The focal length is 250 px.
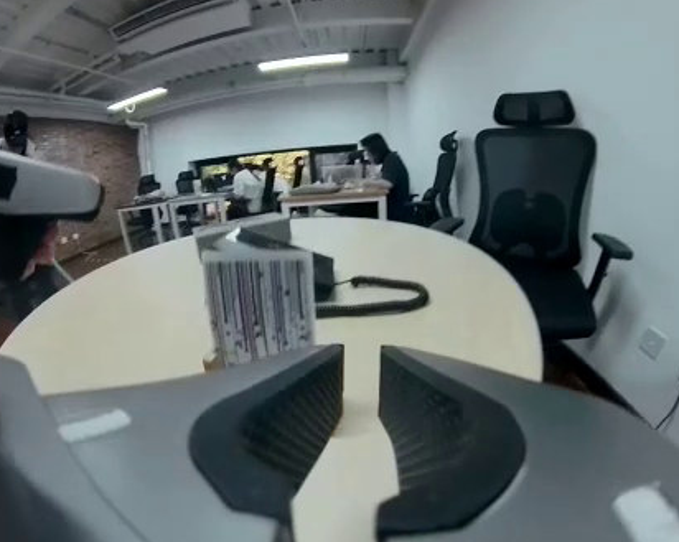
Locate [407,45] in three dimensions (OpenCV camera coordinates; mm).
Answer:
(853, -2924, 2346)

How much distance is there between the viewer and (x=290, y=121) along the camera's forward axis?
12.758 feet

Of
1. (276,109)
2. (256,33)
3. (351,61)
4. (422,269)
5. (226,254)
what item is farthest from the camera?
(276,109)

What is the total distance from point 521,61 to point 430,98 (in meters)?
1.667

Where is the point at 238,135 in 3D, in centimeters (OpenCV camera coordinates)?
(-191.6, -240.1, 398.3)

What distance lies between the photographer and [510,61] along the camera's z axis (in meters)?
0.891

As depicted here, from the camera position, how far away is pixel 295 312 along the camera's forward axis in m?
0.180

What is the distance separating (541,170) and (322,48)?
4041 millimetres

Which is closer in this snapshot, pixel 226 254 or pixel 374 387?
pixel 226 254

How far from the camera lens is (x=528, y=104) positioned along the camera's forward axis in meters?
0.726

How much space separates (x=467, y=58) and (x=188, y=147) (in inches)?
190.57

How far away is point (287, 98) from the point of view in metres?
3.705

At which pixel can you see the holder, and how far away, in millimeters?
(256, 294), 176 millimeters

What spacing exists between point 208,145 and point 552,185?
5.115m

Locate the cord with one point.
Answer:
[402, 305]

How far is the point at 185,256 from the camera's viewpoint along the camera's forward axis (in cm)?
62.6

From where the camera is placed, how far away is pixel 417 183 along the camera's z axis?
3367 millimetres

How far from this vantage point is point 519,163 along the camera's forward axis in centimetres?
81.7

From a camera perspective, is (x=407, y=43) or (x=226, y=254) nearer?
(x=226, y=254)
